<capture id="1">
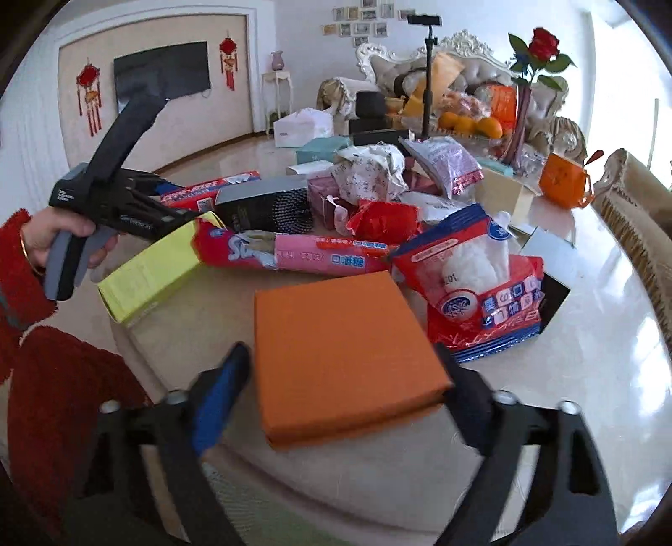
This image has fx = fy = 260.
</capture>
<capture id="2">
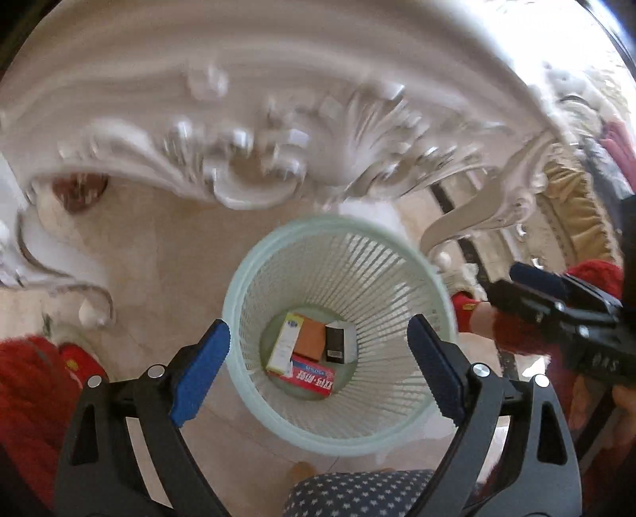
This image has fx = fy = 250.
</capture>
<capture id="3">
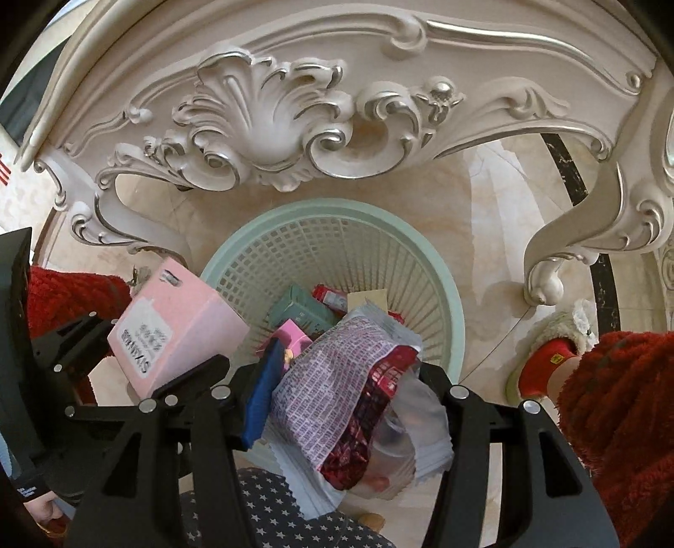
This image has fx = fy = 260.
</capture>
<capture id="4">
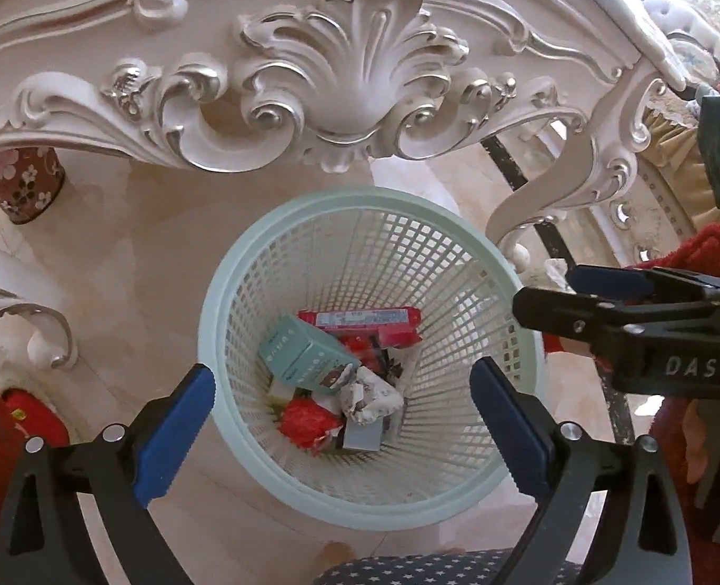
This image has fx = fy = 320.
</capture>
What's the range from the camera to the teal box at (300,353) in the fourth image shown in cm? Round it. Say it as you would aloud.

twenty-seven centimetres

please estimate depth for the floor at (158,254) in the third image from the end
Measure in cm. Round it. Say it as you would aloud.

forty-two centimetres

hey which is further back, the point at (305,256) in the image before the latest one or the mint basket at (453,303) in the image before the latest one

the point at (305,256) in the image before the latest one

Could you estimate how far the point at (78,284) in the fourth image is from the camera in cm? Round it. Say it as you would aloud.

thirty-six centimetres

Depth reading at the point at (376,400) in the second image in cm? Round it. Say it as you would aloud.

twenty-seven centimetres

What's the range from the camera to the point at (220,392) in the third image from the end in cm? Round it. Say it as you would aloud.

thirty-four centimetres

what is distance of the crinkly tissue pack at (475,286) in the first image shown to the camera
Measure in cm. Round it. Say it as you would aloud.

eleven centimetres

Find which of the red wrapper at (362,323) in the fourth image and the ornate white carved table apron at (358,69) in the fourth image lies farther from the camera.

the red wrapper

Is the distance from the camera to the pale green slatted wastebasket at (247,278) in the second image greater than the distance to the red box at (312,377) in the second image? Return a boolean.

false

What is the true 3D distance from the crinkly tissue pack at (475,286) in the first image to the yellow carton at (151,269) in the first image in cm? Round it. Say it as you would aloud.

nineteen centimetres

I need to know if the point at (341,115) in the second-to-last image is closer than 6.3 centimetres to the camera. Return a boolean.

false

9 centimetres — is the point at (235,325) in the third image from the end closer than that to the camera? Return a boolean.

false

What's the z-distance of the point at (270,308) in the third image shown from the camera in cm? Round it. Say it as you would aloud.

thirty-three centimetres

